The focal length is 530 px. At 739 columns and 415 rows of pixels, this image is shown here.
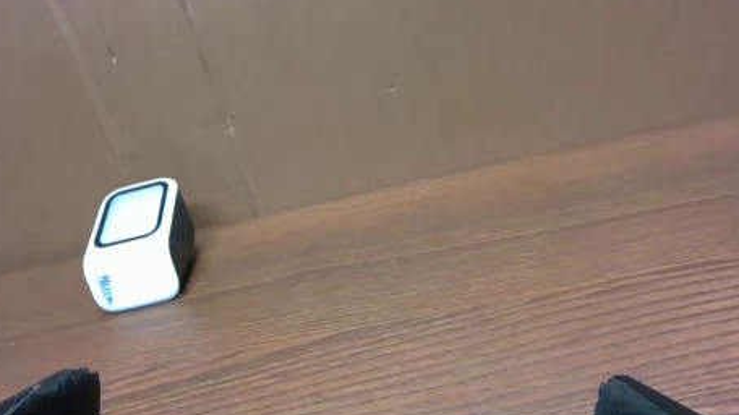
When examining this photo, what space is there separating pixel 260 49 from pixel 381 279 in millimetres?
295

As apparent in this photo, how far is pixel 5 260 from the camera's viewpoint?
0.69 meters

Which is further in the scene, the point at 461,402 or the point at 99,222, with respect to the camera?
the point at 99,222

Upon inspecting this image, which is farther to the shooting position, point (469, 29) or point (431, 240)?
point (469, 29)

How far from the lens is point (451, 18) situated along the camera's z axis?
56.9 cm

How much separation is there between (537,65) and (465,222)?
8.15 inches

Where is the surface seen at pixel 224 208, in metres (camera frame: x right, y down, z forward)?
(-0.184, 0.001, 0.658)

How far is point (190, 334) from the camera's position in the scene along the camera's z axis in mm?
454

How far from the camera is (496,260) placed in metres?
0.46

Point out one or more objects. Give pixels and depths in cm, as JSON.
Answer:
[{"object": "cardboard wall", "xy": [482, 31], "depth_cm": 57.5}]

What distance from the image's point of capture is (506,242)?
479 mm

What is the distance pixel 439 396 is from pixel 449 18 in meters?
0.40

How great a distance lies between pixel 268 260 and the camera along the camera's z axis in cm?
54.7

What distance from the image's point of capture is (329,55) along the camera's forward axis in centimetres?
58.2

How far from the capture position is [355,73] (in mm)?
592

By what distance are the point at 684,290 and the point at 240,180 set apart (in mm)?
474

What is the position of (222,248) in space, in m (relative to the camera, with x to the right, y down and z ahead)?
(-0.168, 0.047, 0.596)

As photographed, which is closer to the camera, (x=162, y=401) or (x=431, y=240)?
(x=162, y=401)
